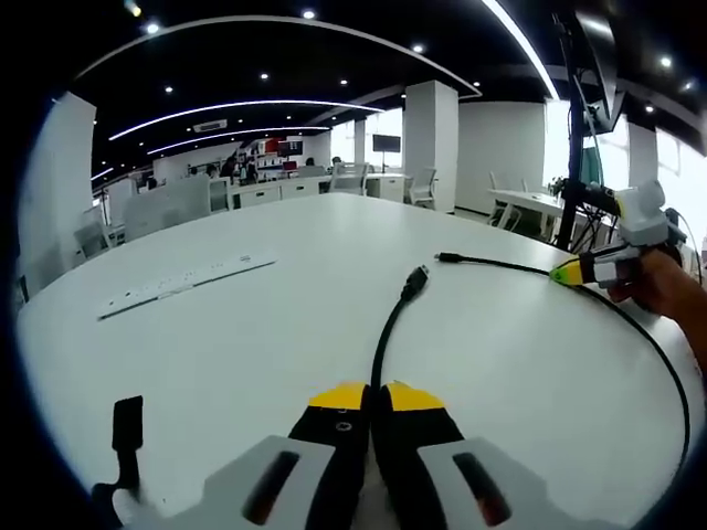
Question: I'd like to know which is nearer the camera: the white desk at (276, 342) or pixel (215, 224).
Answer: The white desk at (276, 342)

Question: Now determine: pixel (407, 136) or the white power strip at (182, 284), which is farther from the camera?
Answer: Pixel (407, 136)

Question: What's the camera depth reading for pixel (475, 190)? Report lengths in meters.
Answer: 4.425 m

